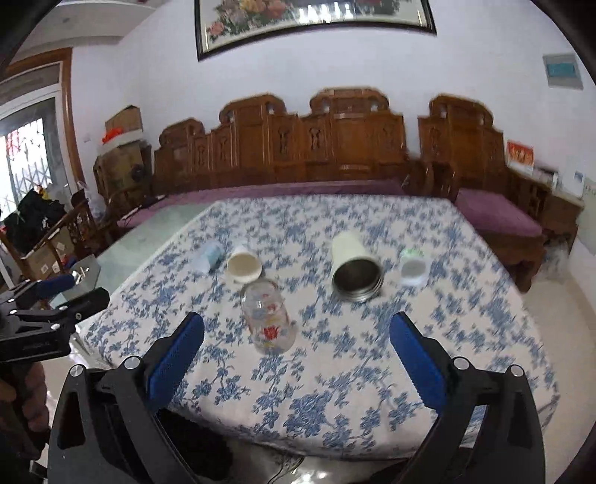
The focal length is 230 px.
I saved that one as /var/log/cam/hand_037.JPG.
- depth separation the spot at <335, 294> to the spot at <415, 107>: 74.1 cm
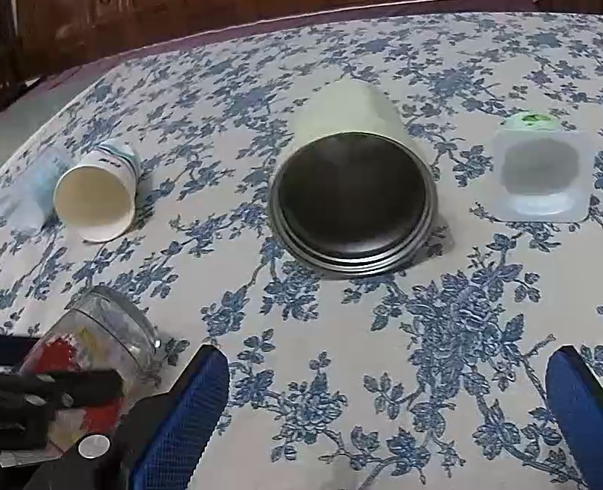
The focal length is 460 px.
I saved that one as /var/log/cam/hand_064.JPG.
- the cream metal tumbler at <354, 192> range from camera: 26.9 cm
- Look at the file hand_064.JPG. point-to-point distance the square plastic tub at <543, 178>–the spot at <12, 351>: 32.9 cm
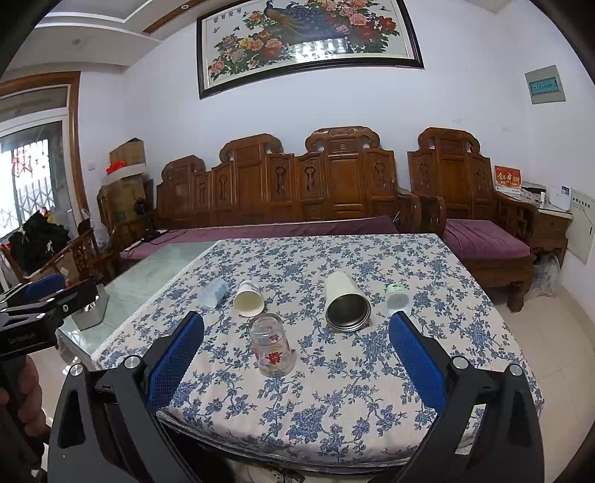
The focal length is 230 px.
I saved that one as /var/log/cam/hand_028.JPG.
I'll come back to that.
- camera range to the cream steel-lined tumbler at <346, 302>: 45.2 cm
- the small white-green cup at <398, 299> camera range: 44.7 cm
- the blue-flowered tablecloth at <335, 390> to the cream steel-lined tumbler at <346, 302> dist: 18.6 cm
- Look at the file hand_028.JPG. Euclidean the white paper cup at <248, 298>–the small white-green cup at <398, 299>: 33.6 cm
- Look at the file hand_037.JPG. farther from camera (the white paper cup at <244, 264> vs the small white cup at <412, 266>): The white paper cup
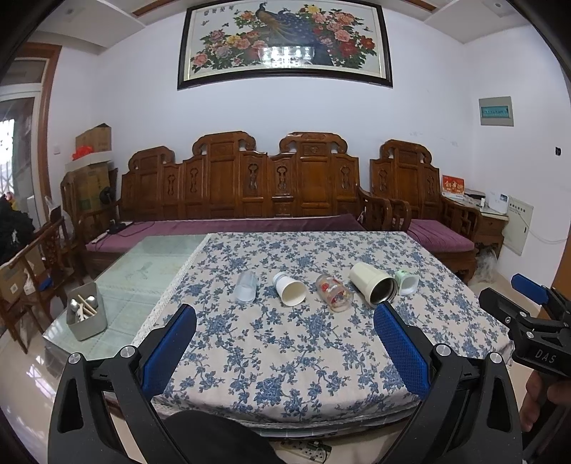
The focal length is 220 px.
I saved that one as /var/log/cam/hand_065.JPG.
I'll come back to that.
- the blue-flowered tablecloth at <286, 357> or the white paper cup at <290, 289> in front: The blue-flowered tablecloth
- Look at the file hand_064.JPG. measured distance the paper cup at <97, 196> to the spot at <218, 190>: 10.5 cm
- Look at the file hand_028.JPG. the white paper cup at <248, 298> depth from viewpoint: 51.7 cm
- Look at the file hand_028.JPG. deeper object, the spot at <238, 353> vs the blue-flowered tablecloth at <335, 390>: The spot at <238, 353>
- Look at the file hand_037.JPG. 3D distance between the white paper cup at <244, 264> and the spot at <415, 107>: 150.5 cm
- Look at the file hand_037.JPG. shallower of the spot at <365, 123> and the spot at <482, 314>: The spot at <482, 314>
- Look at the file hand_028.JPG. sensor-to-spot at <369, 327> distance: 44.3 cm
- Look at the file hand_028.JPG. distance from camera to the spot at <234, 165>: 168.4 cm
